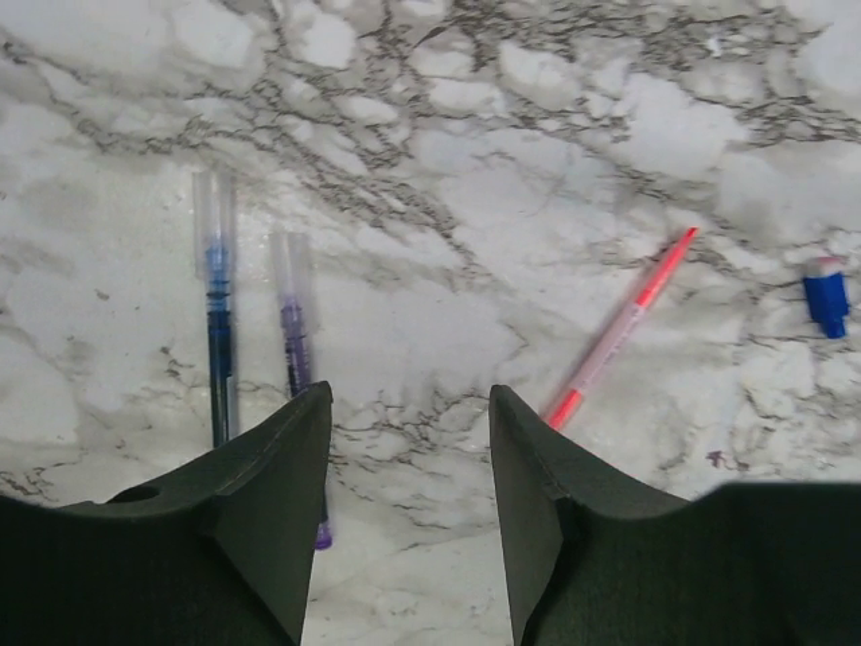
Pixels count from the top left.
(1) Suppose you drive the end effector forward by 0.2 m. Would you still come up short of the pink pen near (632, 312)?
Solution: No.
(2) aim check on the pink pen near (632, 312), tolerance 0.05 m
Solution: No.
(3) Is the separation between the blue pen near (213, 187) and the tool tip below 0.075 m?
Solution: No.
